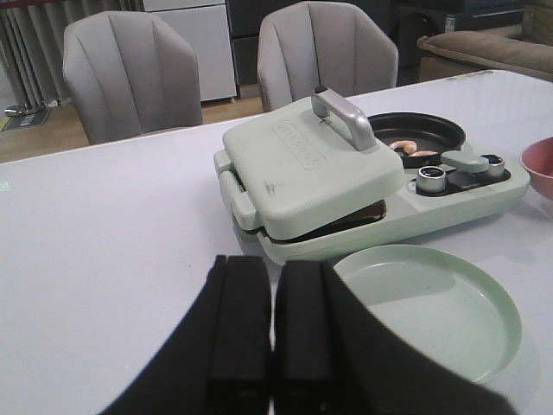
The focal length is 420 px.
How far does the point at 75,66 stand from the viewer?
149.2cm

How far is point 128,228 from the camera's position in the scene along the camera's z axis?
0.605 m

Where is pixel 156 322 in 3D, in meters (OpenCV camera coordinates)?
(-0.125, 0.140, 0.444)

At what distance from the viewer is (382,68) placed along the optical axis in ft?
4.634

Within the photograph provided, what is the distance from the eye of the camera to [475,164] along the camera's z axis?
479 millimetres

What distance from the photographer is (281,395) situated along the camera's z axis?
0.079 meters

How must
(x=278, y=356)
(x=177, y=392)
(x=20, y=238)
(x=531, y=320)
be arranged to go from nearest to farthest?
(x=177, y=392)
(x=278, y=356)
(x=531, y=320)
(x=20, y=238)

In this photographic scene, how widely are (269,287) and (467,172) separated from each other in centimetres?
50.0

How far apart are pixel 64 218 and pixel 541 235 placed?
2.139ft

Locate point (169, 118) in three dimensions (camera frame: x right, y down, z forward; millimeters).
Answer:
(-446, -292, 1763)

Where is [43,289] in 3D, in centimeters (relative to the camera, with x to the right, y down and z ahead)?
(-27.6, 11.9, 50.5)

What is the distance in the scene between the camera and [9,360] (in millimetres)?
415

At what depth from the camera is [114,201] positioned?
67.7cm

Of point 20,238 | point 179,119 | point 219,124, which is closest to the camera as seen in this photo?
point 20,238

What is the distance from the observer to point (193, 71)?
5.472 feet

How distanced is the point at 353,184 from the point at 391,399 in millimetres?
382

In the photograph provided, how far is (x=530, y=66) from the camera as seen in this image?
58.31 inches

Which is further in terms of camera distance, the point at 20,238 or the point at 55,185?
the point at 55,185

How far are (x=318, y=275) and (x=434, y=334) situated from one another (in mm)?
341

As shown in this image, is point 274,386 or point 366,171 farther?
point 366,171

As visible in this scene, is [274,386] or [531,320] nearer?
[274,386]

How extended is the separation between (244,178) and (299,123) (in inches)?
4.79

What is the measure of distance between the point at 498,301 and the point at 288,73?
1.137 m
